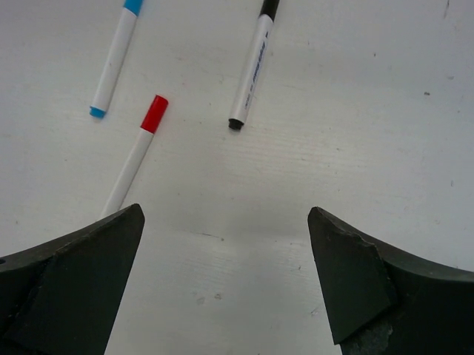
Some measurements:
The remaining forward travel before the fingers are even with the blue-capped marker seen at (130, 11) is 17.9 cm.
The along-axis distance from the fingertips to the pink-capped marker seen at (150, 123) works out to 10.5 cm.
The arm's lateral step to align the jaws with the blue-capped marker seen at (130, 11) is 8.4 cm left.
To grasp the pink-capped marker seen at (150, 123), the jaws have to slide left.
